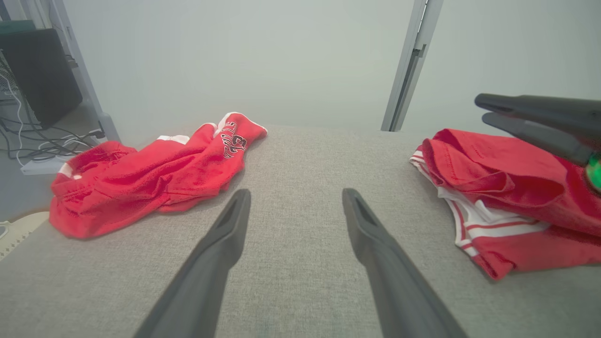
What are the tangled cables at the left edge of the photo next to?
The tangled cables are next to the red garment on the left.
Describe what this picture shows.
Gripper fingers reach over a gray surface with a red and white garment on each side, in front of a pale wall.
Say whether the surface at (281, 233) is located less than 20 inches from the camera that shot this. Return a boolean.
True
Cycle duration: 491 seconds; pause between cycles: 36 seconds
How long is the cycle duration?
The cycle duration is 491 seconds.
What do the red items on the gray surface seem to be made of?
Fabric
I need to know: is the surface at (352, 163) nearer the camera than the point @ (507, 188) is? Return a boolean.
False
